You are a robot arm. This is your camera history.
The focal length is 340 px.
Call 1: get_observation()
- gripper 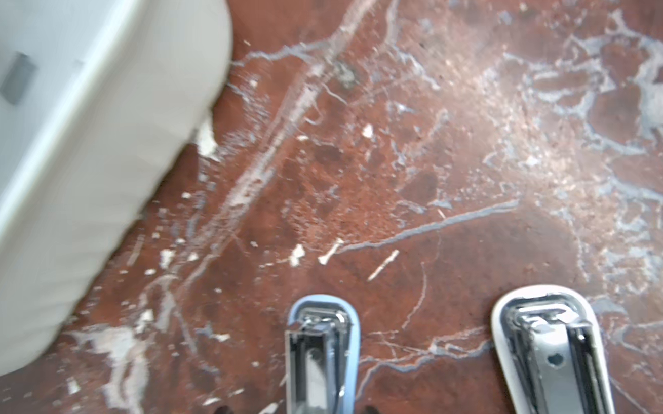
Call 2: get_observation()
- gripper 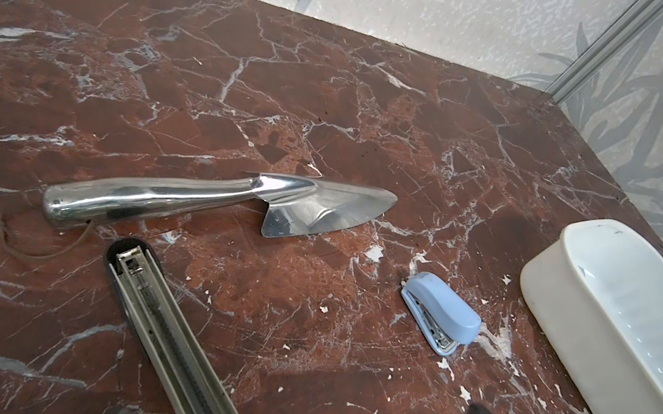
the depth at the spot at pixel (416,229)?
About 35.6 cm.
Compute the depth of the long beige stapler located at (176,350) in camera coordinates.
Maybe 17.3 cm.
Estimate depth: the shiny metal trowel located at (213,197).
23.9 cm, roughly.
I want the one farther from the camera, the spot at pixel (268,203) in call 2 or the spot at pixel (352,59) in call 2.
The spot at pixel (352,59) in call 2, by depth.
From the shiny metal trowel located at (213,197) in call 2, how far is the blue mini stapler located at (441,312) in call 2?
Around 18.9 cm, point to point.
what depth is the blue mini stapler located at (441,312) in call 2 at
Approximately 26.8 cm.
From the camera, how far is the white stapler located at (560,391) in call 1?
Around 10.4 cm.
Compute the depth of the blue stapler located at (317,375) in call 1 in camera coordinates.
The depth is 11.8 cm.
